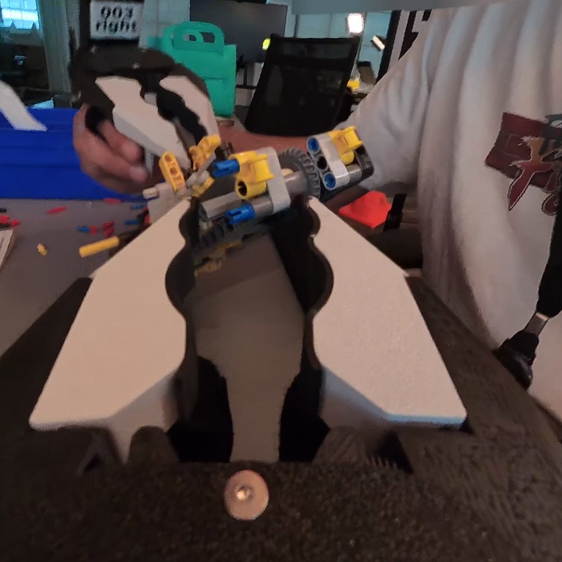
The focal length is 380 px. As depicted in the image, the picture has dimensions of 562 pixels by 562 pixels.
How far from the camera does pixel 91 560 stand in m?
0.047

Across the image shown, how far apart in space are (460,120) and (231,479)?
37.4 cm

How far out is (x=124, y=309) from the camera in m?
0.083

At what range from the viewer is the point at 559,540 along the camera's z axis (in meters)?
0.057

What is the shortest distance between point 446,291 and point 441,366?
1.174ft

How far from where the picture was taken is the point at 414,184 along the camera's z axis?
18.23 inches

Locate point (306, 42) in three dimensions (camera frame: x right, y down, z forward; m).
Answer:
(0.091, -0.892, 1.300)

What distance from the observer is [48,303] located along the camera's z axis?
320 mm

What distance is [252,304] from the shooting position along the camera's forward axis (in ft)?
1.171

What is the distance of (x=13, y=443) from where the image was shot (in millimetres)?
60

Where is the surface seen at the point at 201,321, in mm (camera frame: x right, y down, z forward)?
(-70, 32, 328)

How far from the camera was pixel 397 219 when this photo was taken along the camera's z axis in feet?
2.921

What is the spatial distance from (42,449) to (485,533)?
6.2cm

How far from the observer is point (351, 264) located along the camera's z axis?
99mm

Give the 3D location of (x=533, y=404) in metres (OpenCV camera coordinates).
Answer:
(0.043, 0.020, 0.072)

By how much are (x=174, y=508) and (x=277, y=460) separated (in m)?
0.201

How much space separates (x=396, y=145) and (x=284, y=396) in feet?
1.020
